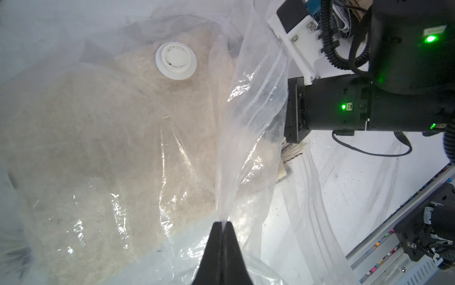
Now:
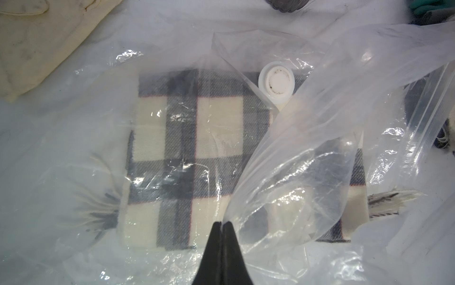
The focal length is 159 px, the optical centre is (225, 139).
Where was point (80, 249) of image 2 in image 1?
[39, 234]
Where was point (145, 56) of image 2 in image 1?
[46, 38]
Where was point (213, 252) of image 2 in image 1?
on the gripper
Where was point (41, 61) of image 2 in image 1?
out of view
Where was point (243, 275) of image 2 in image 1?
on the gripper
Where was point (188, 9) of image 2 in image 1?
out of view
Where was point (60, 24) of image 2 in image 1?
out of view
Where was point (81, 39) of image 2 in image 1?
out of view
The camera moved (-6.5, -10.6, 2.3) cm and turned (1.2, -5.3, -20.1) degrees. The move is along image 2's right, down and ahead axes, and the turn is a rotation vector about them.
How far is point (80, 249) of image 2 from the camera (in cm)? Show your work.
Same point in image 1: (39, 234)
Lens distortion: small, but non-square pixels can throw off triangulation
Depth by eye ≈ 22.0 cm
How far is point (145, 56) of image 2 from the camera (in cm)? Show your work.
Same point in image 1: (46, 38)
Lens distortion: small, but non-square pixels can throw off triangulation
Depth by eye ≈ 26.0 cm
